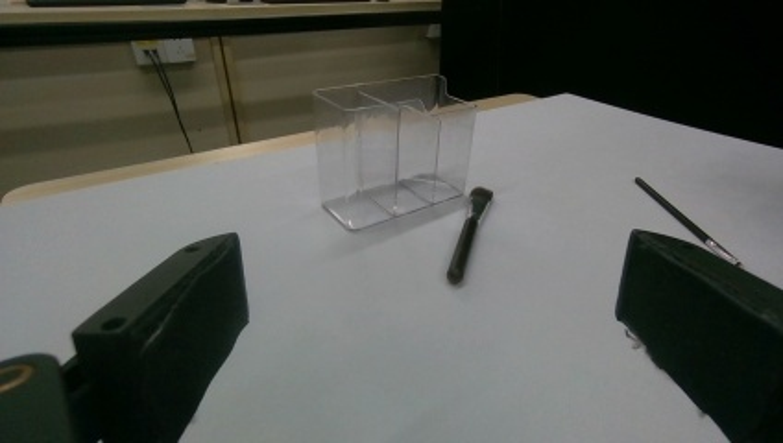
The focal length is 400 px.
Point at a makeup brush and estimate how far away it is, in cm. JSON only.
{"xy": [479, 194], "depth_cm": 36.8}
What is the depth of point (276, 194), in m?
0.376
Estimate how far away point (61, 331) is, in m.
0.232
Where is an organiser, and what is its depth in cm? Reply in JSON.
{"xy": [392, 124], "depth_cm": 29.5}
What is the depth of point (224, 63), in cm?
135.8
